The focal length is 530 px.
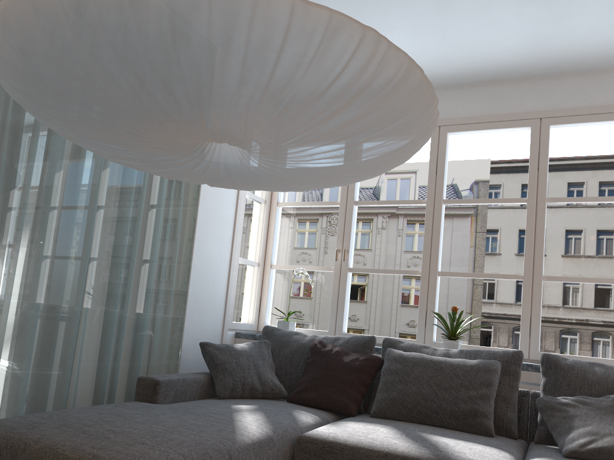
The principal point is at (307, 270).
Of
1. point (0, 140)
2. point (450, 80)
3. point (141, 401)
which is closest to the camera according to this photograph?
point (0, 140)

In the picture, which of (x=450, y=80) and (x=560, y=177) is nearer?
(x=450, y=80)

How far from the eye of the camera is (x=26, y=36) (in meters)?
1.32

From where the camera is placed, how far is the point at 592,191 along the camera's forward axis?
52.1 metres

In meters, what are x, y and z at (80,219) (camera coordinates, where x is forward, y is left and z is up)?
(2.73, 1.17, 0.26)

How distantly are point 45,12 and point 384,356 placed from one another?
2566 mm

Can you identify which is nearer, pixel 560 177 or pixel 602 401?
pixel 602 401

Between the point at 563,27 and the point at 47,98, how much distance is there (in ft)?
9.53

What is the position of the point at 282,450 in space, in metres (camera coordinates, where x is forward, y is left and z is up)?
(2.38, 0.11, -0.81)

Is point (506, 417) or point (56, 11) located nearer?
point (56, 11)

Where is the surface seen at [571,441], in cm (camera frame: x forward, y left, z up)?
(240, -120, -78)

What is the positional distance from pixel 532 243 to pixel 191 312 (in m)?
2.34

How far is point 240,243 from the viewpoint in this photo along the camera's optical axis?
408cm

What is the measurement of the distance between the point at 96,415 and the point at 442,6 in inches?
111

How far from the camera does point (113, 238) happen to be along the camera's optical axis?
2.94 meters

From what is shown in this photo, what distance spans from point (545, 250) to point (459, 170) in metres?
12.7

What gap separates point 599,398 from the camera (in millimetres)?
2619

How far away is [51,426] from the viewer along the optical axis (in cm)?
202

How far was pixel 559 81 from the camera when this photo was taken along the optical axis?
3631 millimetres

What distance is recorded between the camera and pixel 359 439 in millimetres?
2402

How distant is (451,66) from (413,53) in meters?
0.32

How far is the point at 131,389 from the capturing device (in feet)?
10.2

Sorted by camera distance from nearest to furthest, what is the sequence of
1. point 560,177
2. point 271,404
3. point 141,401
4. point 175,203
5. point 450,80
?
point 141,401, point 271,404, point 175,203, point 450,80, point 560,177
